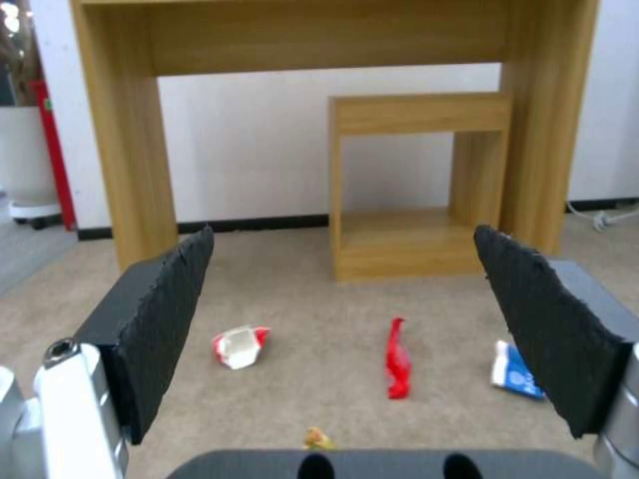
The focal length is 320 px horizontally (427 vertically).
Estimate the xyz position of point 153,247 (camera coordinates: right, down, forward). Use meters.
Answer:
(-0.576, 0.020, 1.097)

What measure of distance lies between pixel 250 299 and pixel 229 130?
2.250ft

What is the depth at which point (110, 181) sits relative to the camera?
87.9 centimetres

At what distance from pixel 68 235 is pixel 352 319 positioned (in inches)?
60.74

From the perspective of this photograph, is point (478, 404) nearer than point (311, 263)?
Yes

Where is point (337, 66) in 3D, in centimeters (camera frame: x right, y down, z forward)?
(6.6, -47.6, 116.3)

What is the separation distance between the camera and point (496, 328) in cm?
89.1

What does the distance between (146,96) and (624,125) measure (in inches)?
83.30

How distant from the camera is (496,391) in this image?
712 millimetres

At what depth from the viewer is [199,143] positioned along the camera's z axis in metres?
1.471

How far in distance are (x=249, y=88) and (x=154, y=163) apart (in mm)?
514

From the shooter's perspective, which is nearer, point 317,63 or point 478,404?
point 478,404

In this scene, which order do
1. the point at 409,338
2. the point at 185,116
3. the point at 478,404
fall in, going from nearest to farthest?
the point at 478,404 < the point at 409,338 < the point at 185,116

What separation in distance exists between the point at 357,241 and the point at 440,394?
559 mm

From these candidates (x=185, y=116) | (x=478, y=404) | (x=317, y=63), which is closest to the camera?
(x=478, y=404)

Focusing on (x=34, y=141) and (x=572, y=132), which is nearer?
(x=572, y=132)

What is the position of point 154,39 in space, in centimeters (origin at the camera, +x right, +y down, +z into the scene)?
(-57.9, -52.6, 110.7)

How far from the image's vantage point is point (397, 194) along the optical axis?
1.558 meters

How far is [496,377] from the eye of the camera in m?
0.716

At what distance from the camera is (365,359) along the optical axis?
0.814 meters

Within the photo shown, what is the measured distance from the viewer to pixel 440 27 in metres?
1.135

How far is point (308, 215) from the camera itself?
1566 mm

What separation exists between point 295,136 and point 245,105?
24.5cm
